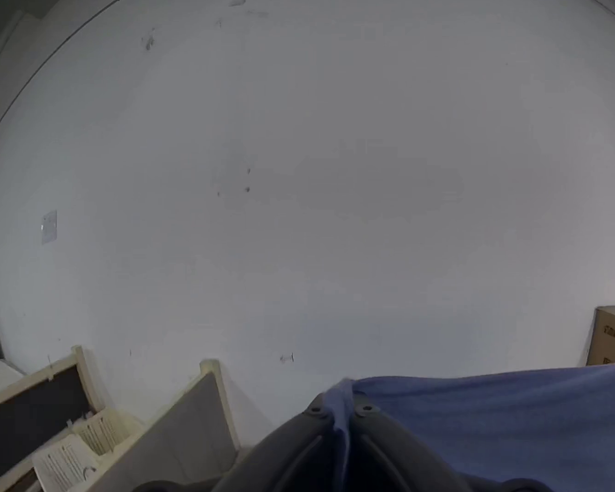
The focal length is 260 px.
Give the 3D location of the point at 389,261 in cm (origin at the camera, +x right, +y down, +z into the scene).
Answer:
(23.7, 4.1, 73.5)

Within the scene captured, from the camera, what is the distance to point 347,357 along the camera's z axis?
30.49 inches

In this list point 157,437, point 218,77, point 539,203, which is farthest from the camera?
point 218,77

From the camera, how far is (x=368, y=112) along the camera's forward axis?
2.364 ft

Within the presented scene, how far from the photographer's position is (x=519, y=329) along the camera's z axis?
656mm

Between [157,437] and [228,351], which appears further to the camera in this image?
[228,351]

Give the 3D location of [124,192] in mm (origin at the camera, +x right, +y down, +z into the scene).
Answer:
(-742, -244, 905)

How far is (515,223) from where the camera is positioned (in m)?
0.65

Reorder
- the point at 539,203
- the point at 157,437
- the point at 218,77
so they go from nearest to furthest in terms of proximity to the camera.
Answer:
1. the point at 157,437
2. the point at 539,203
3. the point at 218,77

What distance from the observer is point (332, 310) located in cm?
77.5

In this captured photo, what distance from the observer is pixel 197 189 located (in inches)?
32.98

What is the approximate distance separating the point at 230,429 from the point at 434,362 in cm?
80.3

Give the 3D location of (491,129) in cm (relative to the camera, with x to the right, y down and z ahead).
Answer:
(55.8, -39.9, 64.6)

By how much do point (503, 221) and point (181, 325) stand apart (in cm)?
116.4

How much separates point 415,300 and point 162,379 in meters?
1.06

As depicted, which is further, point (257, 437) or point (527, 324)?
point (257, 437)

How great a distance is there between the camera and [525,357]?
0.65m

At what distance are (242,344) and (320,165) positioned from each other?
63.0 centimetres

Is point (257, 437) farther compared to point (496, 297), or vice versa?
point (257, 437)

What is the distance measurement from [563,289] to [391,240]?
0.68m

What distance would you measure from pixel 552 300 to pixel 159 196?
1.46 metres

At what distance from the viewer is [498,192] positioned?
0.66 metres

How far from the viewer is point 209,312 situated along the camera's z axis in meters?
0.85
